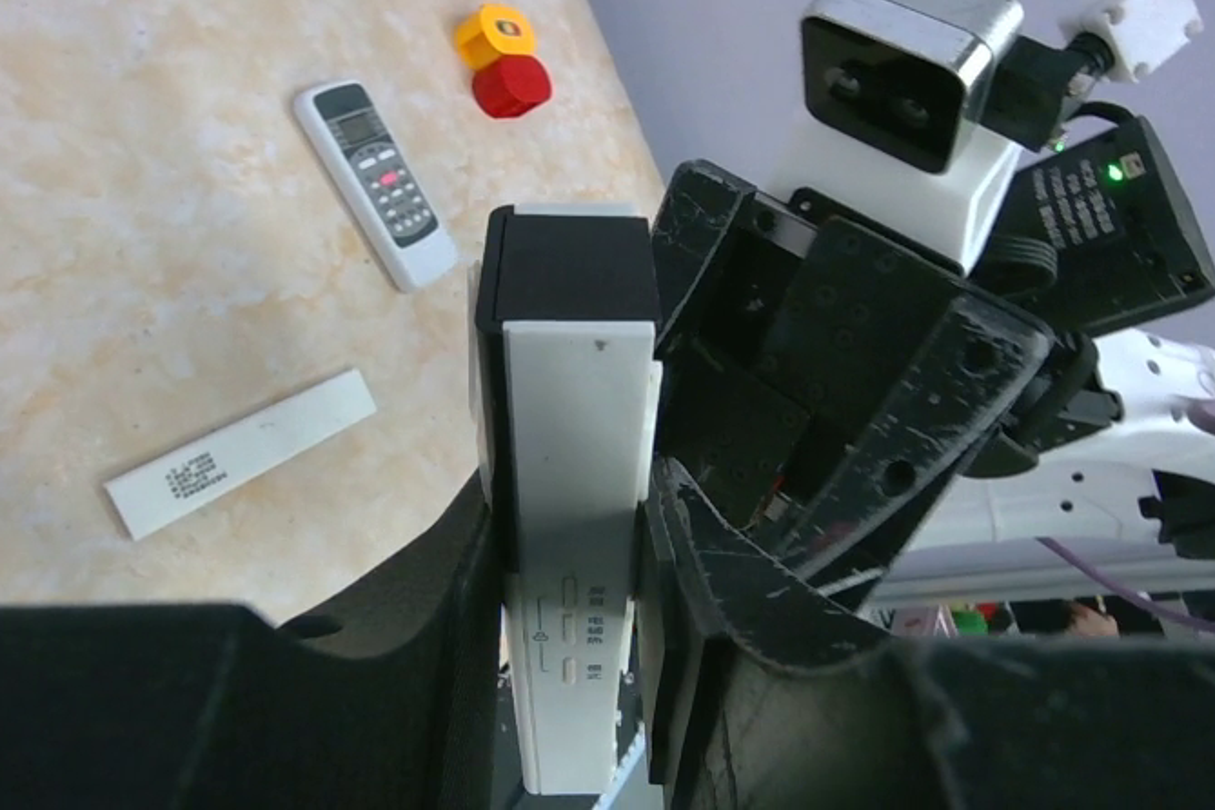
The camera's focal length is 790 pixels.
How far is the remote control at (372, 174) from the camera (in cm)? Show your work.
True size ≈ 13.2 cm
Edges: (320, 85), (433, 278)
Size in the image = √((433 - 320)² + (278 - 85)²) = 224 px
Distance from the camera = focal length × true size / size in the image = 790 × 13.2 / 224 = 46.6 cm
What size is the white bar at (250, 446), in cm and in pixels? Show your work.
True size ≈ 14.6 cm
Edges: (118, 513), (366, 389)
Size in the image = √((366 - 118)² + (513 - 389)²) = 277 px
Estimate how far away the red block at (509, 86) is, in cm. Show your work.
True size ≈ 6.1 cm
Edges: (477, 102), (544, 69)
Size in the image = √((544 - 477)² + (102 - 69)²) = 75 px
Distance from the camera = focal length × true size / size in the image = 790 × 6.1 / 75 = 64.3 cm
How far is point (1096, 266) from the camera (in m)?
0.23
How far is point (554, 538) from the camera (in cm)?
12.0
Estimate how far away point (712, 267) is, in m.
0.21
